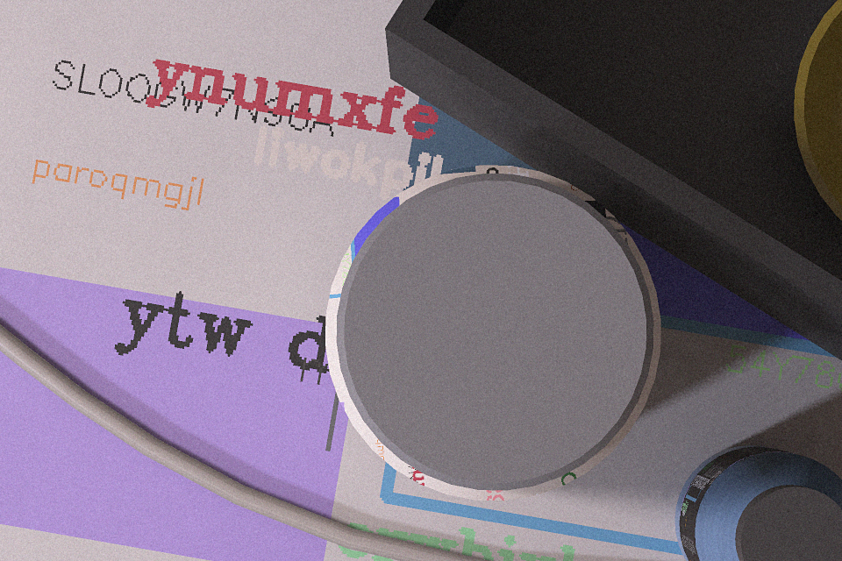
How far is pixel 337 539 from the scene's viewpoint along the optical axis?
0.795m

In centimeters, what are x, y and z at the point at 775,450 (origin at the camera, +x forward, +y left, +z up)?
(75.8, -10.3, -4.9)

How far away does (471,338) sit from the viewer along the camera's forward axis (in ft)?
2.171

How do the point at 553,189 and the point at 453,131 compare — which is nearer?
the point at 553,189

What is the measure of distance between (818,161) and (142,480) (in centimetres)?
22.6

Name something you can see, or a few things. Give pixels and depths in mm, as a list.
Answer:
- jar (493, 332): 662 mm

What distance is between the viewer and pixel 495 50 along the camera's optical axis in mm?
803

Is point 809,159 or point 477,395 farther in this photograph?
point 809,159

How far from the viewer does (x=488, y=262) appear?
0.663m

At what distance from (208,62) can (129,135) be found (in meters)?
0.033

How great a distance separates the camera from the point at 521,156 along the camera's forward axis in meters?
0.792

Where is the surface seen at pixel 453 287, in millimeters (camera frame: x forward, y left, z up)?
(662, -8, -2)

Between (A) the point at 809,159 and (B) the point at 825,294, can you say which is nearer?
(B) the point at 825,294

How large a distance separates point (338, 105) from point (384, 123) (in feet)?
0.050

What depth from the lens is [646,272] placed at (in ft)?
2.237

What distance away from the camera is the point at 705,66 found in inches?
31.59

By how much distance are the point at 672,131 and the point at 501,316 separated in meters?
0.160

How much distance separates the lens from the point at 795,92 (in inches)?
30.71
